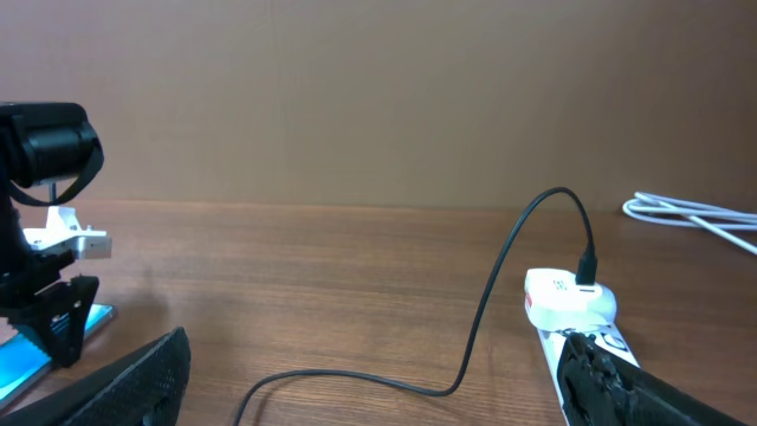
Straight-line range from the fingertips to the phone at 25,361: 40 centimetres.
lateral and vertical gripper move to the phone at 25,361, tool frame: Left: 31 centimetres, down: 19 centimetres.
